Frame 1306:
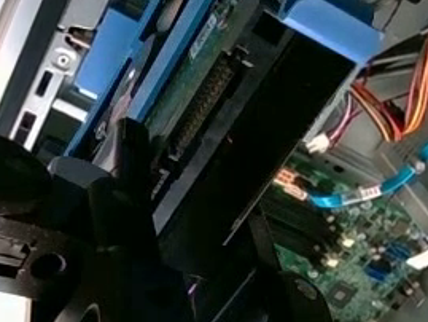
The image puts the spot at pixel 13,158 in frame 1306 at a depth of ten centimetres.
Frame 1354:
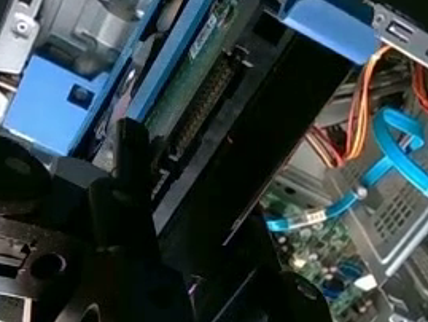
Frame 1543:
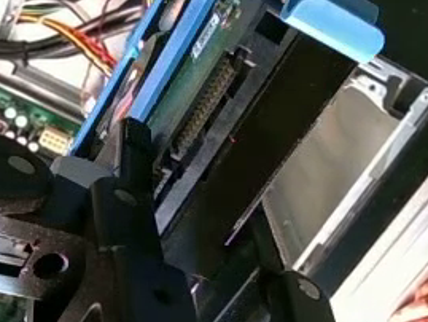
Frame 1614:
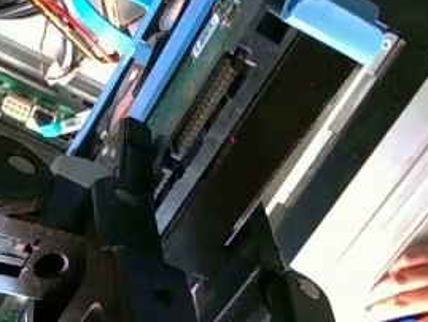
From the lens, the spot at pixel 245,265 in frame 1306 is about fourteen centimetres away.
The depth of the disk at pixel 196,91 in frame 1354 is fifteen centimetres.
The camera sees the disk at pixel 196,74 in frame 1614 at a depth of fifteen centimetres.
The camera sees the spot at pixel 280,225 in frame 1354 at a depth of forty-five centimetres.
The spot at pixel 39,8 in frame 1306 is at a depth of twenty-seven centimetres.
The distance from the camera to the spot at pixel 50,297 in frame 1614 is eleven centimetres.
